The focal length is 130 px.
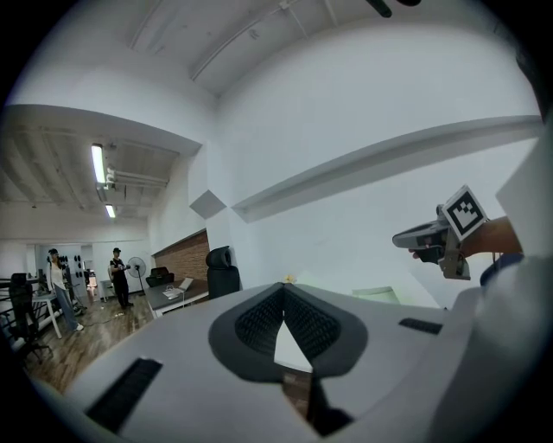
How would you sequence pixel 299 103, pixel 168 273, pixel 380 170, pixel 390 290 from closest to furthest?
pixel 390 290, pixel 380 170, pixel 299 103, pixel 168 273

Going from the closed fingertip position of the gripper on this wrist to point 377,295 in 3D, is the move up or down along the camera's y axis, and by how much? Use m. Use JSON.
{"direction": "down", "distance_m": 0.288}

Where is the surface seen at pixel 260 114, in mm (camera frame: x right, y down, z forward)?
(-146, -860, 873)

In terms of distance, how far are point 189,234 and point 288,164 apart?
1585mm

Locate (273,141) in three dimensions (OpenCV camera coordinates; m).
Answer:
(-0.036, -0.547, 0.810)

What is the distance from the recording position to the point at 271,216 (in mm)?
1015

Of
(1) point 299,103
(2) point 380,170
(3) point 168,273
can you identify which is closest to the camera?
(2) point 380,170

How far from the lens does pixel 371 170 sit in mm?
648

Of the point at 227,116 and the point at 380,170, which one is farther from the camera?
the point at 227,116

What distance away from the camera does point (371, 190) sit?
25.79 inches

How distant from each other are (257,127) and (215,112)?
2.859ft

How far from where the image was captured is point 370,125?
0.499m

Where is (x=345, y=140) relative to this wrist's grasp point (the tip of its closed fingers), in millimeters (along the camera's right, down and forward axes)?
(340, -478, 467)

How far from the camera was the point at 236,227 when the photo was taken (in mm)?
1043

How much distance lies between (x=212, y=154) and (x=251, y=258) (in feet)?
3.204

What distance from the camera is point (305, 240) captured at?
0.874 meters

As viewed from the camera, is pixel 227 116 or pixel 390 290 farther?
pixel 227 116

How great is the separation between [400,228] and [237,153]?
4.178 ft

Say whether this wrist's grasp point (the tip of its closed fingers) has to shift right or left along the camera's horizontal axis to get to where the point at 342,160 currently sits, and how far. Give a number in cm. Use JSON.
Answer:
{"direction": "right", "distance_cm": 34.7}

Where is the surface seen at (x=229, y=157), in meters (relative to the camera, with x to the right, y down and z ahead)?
(-0.438, -0.565, 1.053)

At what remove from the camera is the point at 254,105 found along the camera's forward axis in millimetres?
910

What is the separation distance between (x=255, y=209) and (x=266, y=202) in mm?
129

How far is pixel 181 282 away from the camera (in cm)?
166.6

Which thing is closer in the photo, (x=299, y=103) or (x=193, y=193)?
(x=299, y=103)

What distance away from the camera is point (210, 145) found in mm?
1011

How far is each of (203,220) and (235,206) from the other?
1.950 ft

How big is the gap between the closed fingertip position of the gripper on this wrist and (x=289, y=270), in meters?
0.889
